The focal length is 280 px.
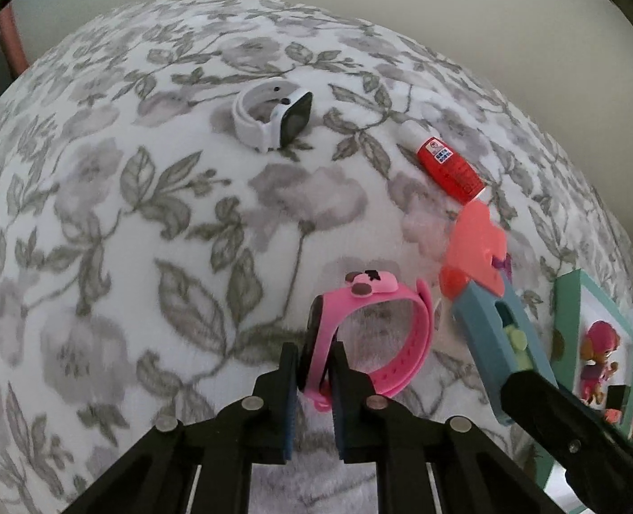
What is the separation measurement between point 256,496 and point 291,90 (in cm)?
25.2

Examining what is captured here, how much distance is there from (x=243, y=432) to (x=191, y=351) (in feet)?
0.22

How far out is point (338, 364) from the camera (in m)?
0.10

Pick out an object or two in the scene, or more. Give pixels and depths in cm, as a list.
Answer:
- floral blanket (131,241): 13.0 cm
- white smartwatch (272,116): 14.2 cm
- white cap (416,135): 19.3 cm

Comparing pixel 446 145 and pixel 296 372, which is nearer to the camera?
pixel 296 372

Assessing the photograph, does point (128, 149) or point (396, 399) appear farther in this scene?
point (128, 149)

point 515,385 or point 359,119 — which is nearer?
point 515,385

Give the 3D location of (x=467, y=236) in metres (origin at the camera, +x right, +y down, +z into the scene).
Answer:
(0.072, -0.011, 0.117)

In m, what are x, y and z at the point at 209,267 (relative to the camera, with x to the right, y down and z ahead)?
(-0.055, 0.005, 0.134)

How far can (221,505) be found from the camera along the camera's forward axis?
0.120ft

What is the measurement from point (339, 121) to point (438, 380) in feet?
0.60

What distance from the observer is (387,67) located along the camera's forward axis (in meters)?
0.23

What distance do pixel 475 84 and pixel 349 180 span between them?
28.5cm

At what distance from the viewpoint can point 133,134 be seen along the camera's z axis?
6.11 inches

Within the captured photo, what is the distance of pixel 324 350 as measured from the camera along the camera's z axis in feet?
0.31

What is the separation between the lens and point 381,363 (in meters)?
0.13

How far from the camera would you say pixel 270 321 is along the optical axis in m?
0.13

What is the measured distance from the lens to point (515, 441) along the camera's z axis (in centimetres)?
12.7
